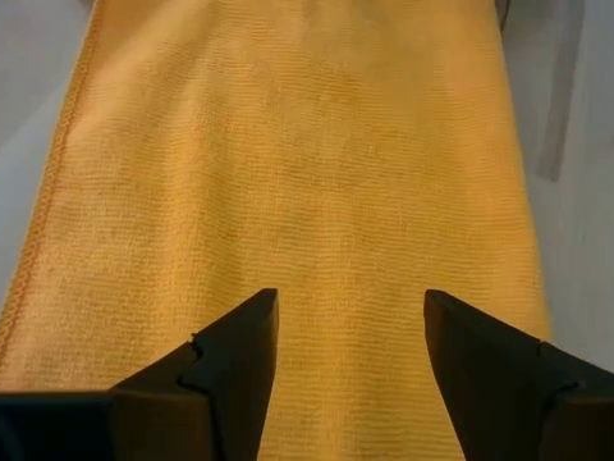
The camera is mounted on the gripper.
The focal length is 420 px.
**Question:** In the wrist view, how should the gripper be shifted to sit in line with the cloth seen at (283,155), in cm? No need to be exact. Just the number. Positive means left and down.
**Answer:** [+2, -3]

**Question:** What's the camera depth reading for the cloth, in cm? No need to be exact. Just the number.
**Answer:** 17

